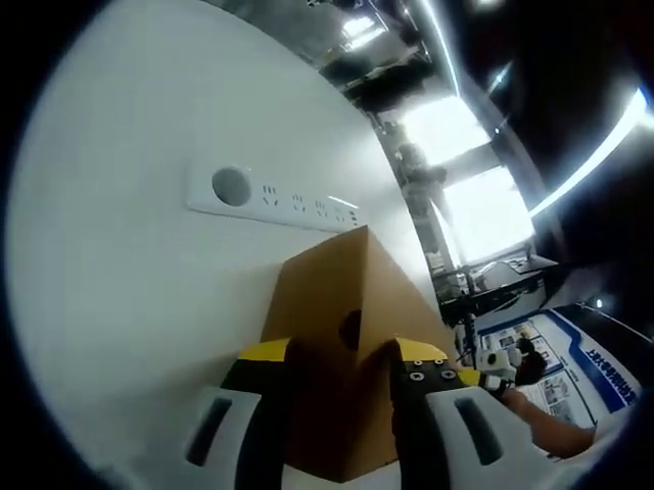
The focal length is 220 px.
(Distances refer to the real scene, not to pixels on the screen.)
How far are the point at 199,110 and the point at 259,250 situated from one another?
0.179 metres

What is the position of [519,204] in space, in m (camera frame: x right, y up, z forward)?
(3.806, 0.912, 3.271)

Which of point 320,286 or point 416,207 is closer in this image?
point 320,286

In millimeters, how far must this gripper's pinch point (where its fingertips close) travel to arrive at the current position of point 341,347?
22

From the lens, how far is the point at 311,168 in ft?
1.048

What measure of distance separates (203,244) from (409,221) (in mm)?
701

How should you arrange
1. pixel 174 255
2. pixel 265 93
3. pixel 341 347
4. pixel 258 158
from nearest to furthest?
pixel 341 347, pixel 174 255, pixel 258 158, pixel 265 93

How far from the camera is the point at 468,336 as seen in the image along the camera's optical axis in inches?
25.14

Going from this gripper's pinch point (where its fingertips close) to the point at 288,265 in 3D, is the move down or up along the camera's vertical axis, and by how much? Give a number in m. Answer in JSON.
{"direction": "up", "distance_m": 0.034}

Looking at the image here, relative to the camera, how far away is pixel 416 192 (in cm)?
237.6

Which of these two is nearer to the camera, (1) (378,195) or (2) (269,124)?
(2) (269,124)

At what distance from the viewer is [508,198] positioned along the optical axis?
3438 mm

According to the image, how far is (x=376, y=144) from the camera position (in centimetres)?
79.0

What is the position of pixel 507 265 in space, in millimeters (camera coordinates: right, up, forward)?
(1330, -140, 1312)

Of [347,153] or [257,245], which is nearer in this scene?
[257,245]

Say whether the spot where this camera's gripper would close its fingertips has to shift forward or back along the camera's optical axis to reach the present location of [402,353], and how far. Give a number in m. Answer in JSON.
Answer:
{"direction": "back", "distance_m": 0.030}

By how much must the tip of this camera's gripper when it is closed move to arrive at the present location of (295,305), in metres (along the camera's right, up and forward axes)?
(-0.027, 0.010, 0.021)

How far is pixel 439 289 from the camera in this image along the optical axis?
1693 millimetres

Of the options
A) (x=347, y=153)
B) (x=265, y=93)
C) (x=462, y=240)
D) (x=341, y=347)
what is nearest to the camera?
(x=341, y=347)

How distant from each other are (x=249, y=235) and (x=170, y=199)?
0.273 feet

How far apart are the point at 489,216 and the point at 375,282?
4.799m

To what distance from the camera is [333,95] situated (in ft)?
1.997

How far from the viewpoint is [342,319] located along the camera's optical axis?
4.46 inches

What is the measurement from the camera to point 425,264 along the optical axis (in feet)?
2.430

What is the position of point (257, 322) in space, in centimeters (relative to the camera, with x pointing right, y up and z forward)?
(-6.8, -6.2, 16.4)

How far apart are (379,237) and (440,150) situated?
15.636 feet

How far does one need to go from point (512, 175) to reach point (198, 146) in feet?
17.276
